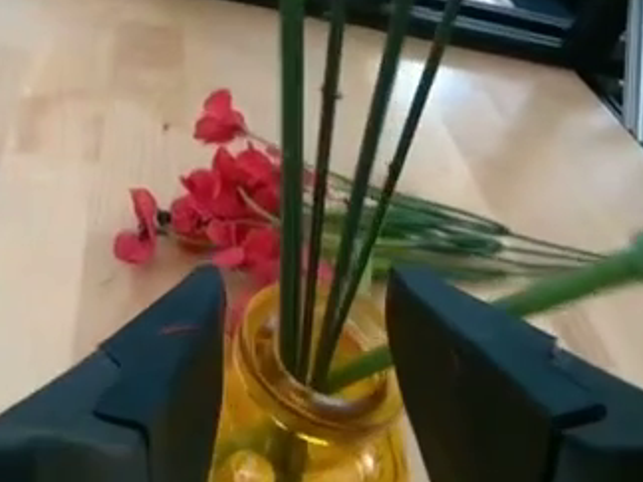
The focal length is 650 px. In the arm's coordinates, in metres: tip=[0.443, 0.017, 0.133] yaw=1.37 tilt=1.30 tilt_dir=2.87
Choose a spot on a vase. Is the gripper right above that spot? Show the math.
Vase: pixel (344, 427)
Where the gripper would land: (274, 387)
Offset right in the picture: about 0.014 m
Offset up in the picture: about -0.005 m
Picture right, in the arm's axes = (cos(yaw), sin(yaw)) = (cos(1.37), sin(1.37)) = (0.199, 0.980)
Picture up, in the arm's axes = (-sin(yaw), cos(yaw)) = (-0.980, 0.199)
Move = offset right * picture right + offset up * picture up = 0.014 * (0.199, 0.980) + (-0.005) * (-0.980, 0.199) = (0.008, 0.013) m
Target = tip + move = (0.443, 0.017) + (0.008, 0.013) = (0.451, 0.030) m
Length of the move = sqrt(0.008^2 + 0.013^2) = 0.015 m
Lined up (within 0.02 m)? 0.015 < 0.02, so yes
